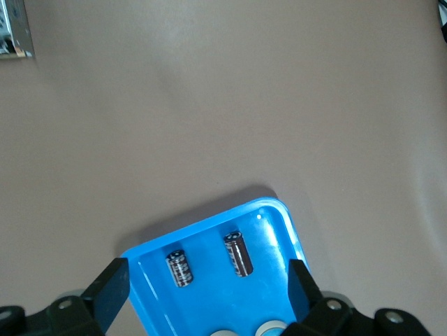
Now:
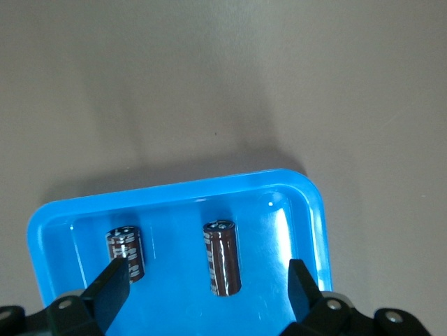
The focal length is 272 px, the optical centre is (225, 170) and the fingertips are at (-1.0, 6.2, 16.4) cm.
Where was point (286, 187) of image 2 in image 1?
[266, 206]
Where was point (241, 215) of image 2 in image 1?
[243, 227]
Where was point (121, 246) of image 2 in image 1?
[177, 264]
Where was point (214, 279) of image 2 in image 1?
[237, 268]
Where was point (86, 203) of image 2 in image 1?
[148, 245]
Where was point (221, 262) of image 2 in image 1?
[239, 257]
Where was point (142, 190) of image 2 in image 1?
[181, 229]
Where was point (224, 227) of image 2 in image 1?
[236, 236]
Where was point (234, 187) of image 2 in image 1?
[237, 214]
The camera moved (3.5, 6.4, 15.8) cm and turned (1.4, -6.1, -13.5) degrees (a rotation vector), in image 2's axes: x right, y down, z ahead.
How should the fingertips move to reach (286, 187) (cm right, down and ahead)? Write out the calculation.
In image 1: (266, 206)
Lens distortion: small
With the camera's turn undone = (266, 206) rotated by (-1.4, 6.1, 13.5) degrees = (285, 226)
Parallax in y = 226 - 187 = 39 px
Pixels from centre = 226 - 170 = 56 px
Depth = (focal length * move down - pixels from centre * move ahead) / parallax = (272 * 6.4 - 56 * 15.8) / 39 = (1740.8 - 884.8) / 39 = 856 / 39 = 21.9 cm
Right of the camera = (x - centre x) * depth / focal length = (286 - 225) * 21.9 / 272 = 4.9 cm
Down from the camera = (y - centre y) * depth / focal length = (187 - 170) * 21.9 / 272 = 1.4 cm
Offset = (right, down, depth) - fingertips = (4.9, 1.4, 21.9) - (-1.0, 6.2, 16.4) = (5.9, -4.8, 5.5) cm
Would closing now pinch that exact spot? no
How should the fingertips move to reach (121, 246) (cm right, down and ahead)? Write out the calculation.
In image 1: (177, 264)
Lens distortion: small
With the camera's turn undone = (177, 264) rotated by (-1.4, 6.1, 13.5) degrees = (185, 259)
Parallax in x = 185 - 121 = 64 px
Pixels from centre = 185 - 225 = -40 px
Depth = (focal length * move right - pixels from centre * move ahead) / parallax = (272 * 3.5 - (-40) * 15.8) / 64 = (952 - (-632)) / 64 = 1584 / 64 = 24.8 cm
Right of the camera = (x - centre x) * depth / focal length = (121 - 225) * 24.8 / 272 = -9.5 cm
Down from the camera = (y - centre y) * depth / focal length = (246 - 170) * 24.8 / 272 = 6.9 cm
Offset = (right, down, depth) - fingertips = (-9.5, 6.9, 24.8) - (-1.0, 6.2, 16.4) = (-8.5, 0.7, 8.4) cm
Would closing now pinch that exact spot? no
